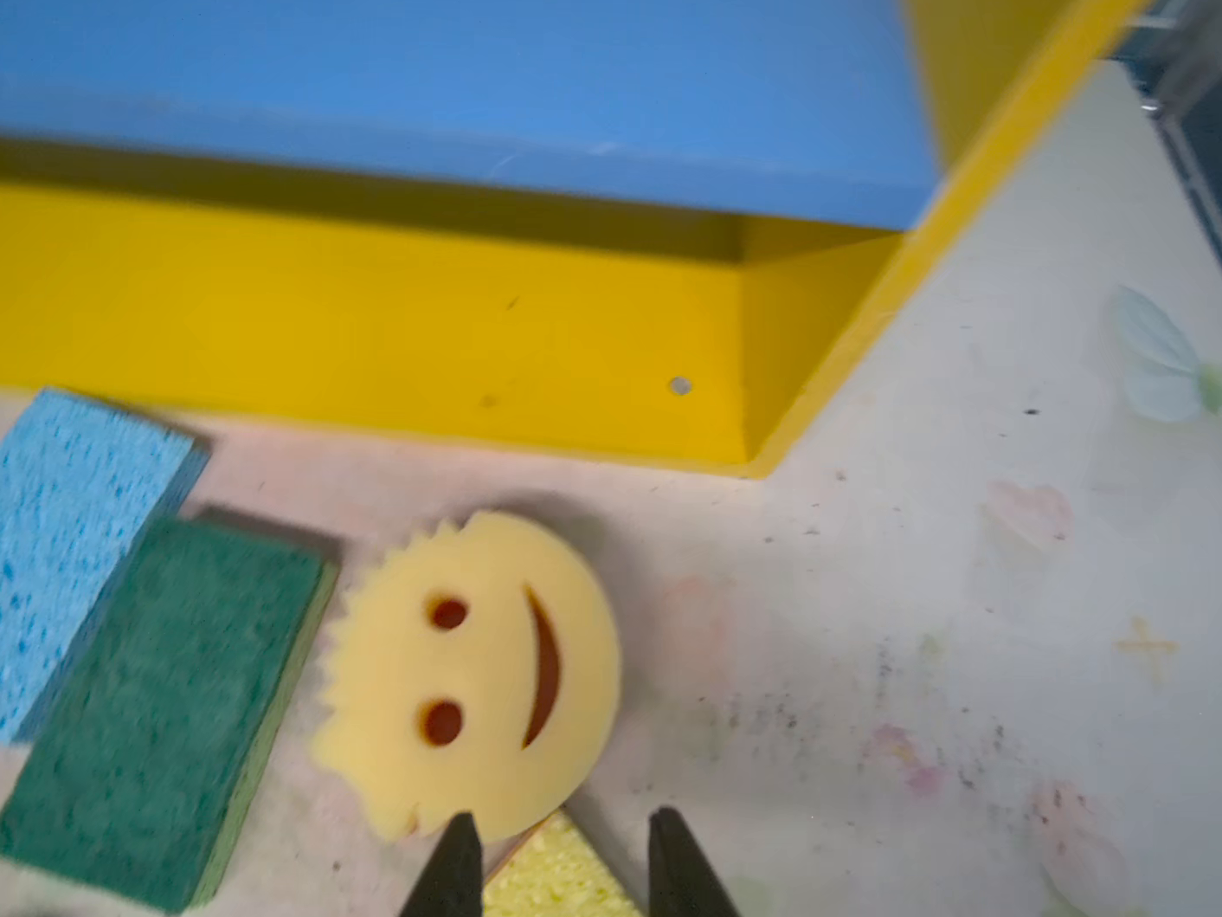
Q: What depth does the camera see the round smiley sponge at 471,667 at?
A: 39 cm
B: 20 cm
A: B: 20 cm
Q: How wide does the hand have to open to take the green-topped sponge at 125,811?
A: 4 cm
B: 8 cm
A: B: 8 cm
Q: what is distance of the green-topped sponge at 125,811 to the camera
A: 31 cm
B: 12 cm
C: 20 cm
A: C: 20 cm
